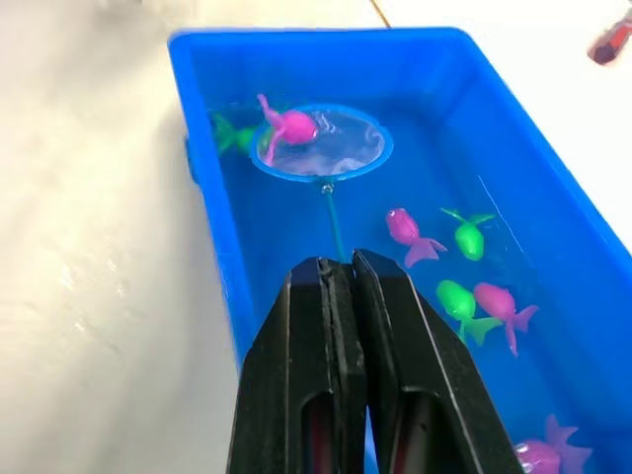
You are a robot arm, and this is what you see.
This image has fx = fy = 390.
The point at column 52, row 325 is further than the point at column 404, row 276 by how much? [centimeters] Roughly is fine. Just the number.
12
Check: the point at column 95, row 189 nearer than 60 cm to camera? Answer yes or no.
yes
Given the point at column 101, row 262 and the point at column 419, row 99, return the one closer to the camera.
point at column 101, row 262
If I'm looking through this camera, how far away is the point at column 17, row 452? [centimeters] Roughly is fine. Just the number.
17
